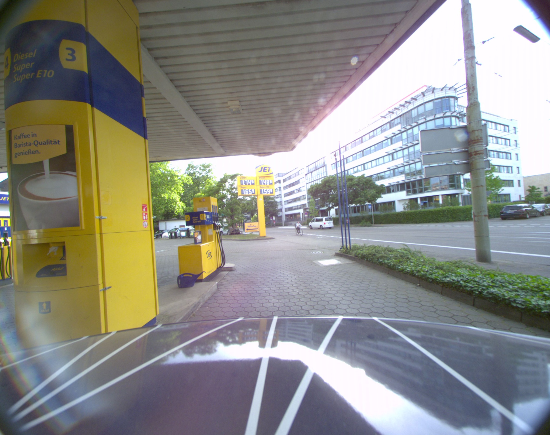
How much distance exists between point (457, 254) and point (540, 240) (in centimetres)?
547

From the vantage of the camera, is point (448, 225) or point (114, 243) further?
point (448, 225)

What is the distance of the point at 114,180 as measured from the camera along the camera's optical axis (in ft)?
7.42

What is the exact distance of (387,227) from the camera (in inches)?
955

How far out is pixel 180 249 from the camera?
15795 millimetres

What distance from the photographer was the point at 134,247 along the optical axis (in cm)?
246

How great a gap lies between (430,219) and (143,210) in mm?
31296

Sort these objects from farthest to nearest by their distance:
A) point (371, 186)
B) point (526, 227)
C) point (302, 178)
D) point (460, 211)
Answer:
point (302, 178), point (371, 186), point (460, 211), point (526, 227)

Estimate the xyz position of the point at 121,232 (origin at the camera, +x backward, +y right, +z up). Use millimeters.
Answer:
(-2287, -1832, -155)

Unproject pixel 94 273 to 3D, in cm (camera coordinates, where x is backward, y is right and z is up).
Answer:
(-194, -182, -53)

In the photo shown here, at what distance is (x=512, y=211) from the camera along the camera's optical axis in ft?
68.3

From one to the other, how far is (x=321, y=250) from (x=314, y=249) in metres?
0.79

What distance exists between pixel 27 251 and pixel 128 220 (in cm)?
82

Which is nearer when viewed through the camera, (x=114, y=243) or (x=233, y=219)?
(x=114, y=243)

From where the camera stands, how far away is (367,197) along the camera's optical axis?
29241 mm

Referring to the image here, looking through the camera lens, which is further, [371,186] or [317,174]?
[317,174]

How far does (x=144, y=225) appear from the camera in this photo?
267cm

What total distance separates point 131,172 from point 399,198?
42.6 meters

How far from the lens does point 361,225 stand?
30.6 metres

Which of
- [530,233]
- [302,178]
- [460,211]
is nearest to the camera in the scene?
[530,233]

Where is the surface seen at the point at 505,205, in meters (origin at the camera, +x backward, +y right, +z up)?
(-25.57, 30.31, 1.81)

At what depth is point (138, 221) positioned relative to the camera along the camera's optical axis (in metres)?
2.56

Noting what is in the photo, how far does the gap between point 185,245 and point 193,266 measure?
15.5 meters
